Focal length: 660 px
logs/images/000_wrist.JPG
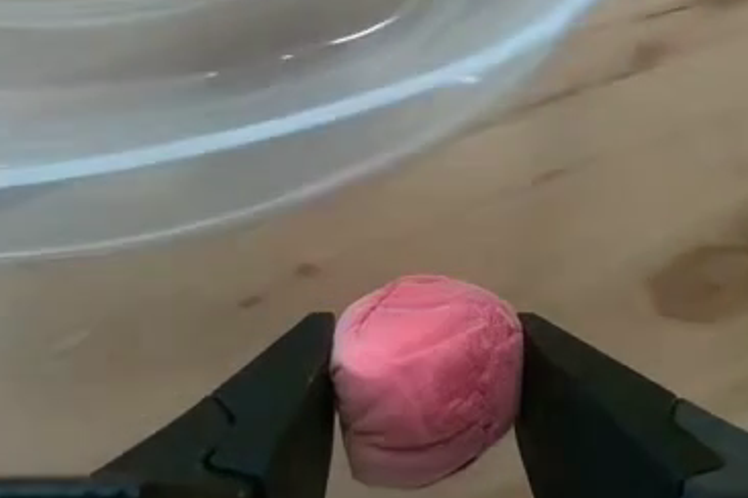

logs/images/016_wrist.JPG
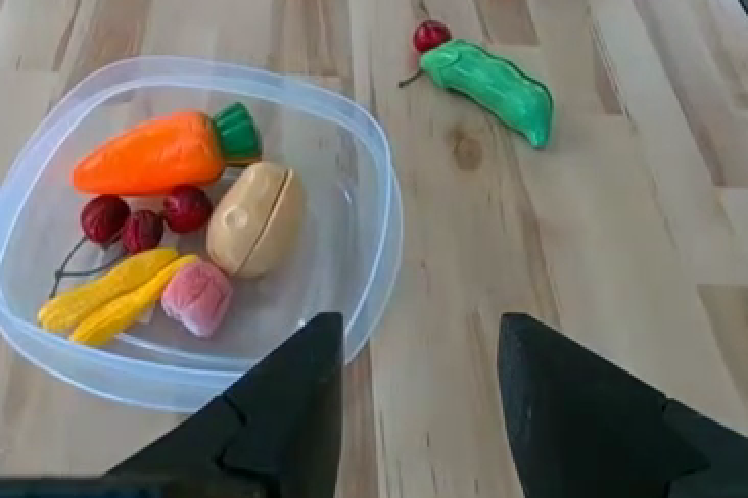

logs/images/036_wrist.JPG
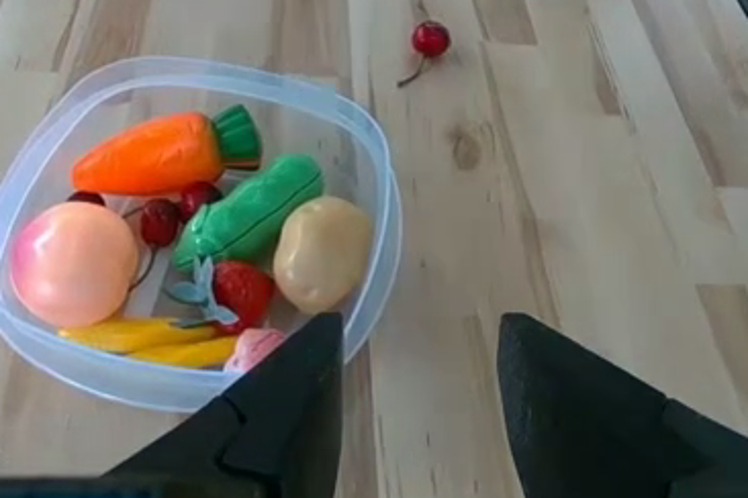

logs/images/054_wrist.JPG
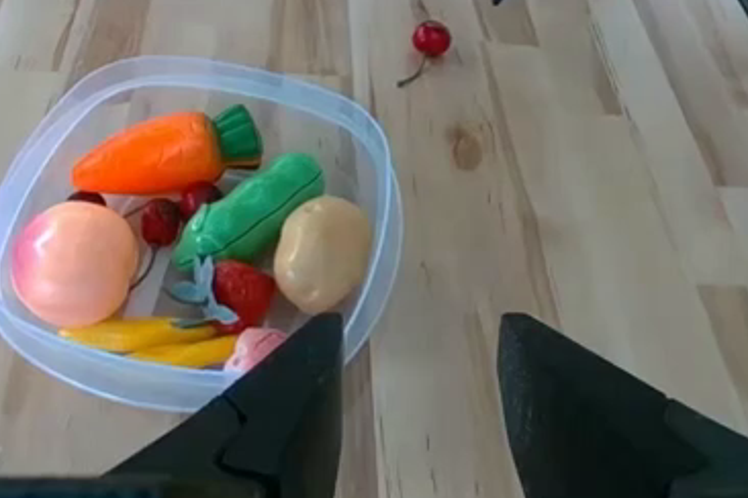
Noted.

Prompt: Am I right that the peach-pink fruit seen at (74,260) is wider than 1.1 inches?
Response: yes

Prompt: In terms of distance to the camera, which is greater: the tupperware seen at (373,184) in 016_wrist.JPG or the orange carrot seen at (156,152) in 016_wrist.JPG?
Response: tupperware

